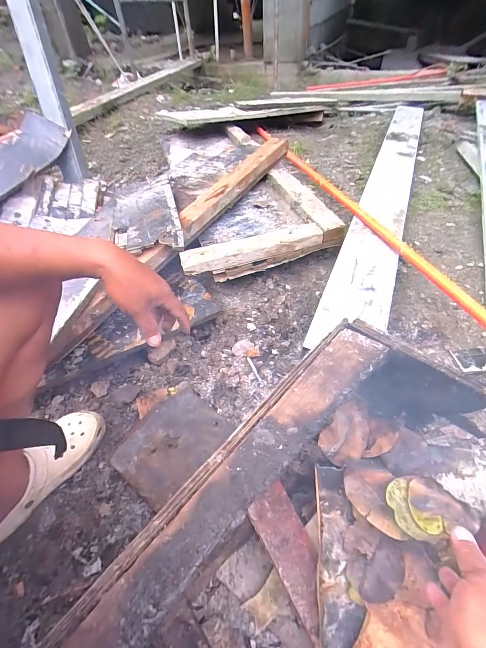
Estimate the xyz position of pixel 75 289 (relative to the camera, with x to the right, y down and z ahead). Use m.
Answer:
(-0.417, -0.085, 0.749)

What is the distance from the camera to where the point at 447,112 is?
207.9 cm

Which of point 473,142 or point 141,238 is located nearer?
point 141,238

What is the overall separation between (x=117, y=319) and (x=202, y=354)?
25.5 cm

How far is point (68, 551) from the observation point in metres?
0.517

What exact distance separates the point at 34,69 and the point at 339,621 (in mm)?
1909

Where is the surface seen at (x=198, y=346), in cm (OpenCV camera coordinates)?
(-12.2, 6.1, 82.8)

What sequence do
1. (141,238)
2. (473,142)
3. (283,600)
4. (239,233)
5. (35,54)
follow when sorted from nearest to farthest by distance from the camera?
(283,600) < (141,238) < (239,233) < (35,54) < (473,142)

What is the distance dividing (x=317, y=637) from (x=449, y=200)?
1444 millimetres

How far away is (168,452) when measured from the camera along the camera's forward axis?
57.7 centimetres

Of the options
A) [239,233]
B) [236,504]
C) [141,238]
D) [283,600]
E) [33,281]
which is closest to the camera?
[236,504]

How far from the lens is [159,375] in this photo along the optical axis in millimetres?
778

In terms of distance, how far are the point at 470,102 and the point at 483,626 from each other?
9.318 feet

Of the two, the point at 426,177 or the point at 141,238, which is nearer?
the point at 141,238

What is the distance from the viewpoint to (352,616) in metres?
0.396

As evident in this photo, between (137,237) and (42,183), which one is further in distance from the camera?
(42,183)

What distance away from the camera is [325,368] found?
390 mm

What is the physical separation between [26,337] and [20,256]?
4.86 inches

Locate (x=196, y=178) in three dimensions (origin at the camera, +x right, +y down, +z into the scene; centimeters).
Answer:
(-18.9, -59.4, 123.0)

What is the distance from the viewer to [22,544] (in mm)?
525

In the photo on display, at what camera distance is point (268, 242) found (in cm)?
86.6

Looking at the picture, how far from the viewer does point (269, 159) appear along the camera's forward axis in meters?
1.133

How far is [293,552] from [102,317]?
656 millimetres
